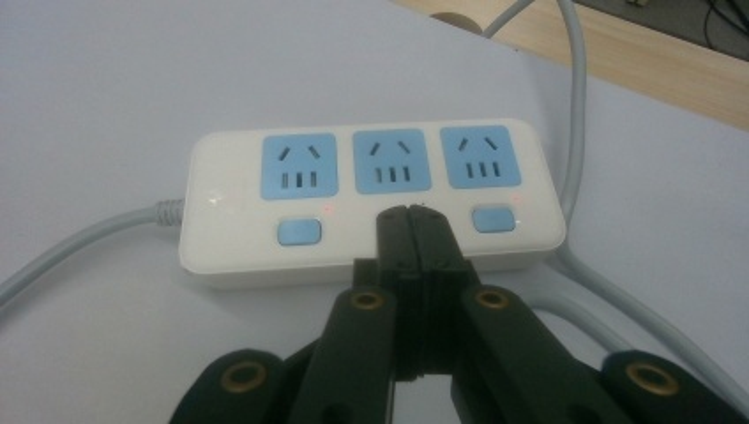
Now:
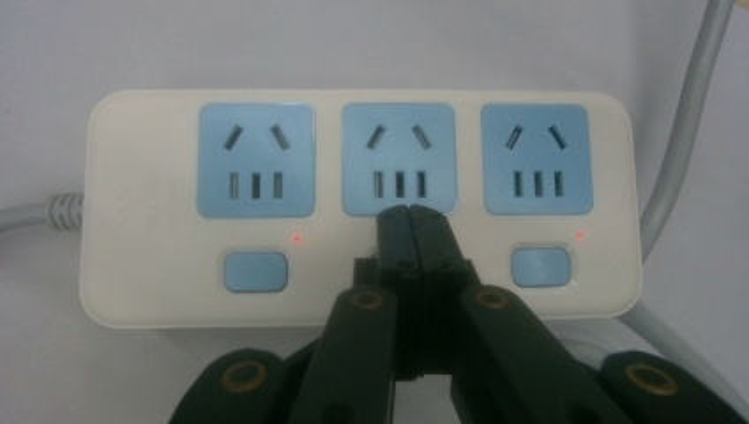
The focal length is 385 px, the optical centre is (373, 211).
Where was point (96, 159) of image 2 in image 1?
[196, 171]
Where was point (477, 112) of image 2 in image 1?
[438, 132]
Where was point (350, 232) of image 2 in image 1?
[362, 204]
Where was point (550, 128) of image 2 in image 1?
[485, 138]
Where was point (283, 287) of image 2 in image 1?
[318, 240]
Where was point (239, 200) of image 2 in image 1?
[288, 188]
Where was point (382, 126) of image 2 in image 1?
[378, 143]
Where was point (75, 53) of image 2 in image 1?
[172, 129]
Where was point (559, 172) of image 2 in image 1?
[495, 162]
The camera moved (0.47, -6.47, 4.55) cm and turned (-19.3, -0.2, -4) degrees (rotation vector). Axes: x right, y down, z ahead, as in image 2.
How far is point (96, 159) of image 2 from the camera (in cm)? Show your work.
Match in image 1: (196, 171)
Lens distortion: small
With the camera's turn undone = (196, 171) rotated by (19.3, 0.2, 4) degrees = (187, 16)
Shift in y = 16 - 159 = -143 px
Pixels from centre = 16 - 211 = -195 px
Depth = (focal length * move down - pixels from centre * move ahead) / shift = (385 * (-6.47) - (-195) * 4.55) / (-143) = (-2490.95 - (-887.25)) / (-143) = -1603.7 / (-143) = 11.2 cm
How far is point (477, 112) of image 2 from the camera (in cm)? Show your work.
Match in image 1: (438, 132)
Lens distortion: small
With the camera's turn undone = (438, 132) rotated by (19.3, 0.2, 4) degrees = (460, -14)
Shift in y = -14 - 112 = -126 px
Pixels from centre = -14 - 211 = -225 px
Depth = (focal length * move down - pixels from centre * move ahead) / shift = (385 * (-6.47) - (-225) * 4.55) / (-126) = (-2490.95 - (-1023.75)) / (-126) = -1467.2 / (-126) = 11.6 cm
